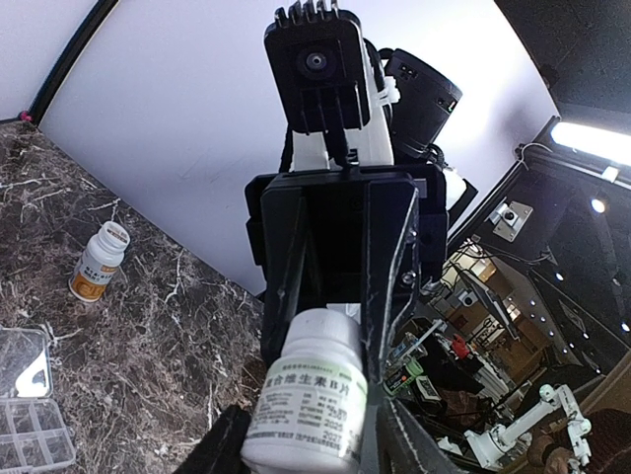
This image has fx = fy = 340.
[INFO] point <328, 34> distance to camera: 10.4 cm
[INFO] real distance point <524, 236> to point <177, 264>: 83.0 cm
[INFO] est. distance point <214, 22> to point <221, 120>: 21.8 cm
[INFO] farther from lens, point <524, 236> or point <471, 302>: Point <471, 302>
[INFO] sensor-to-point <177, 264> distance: 62.0 cm
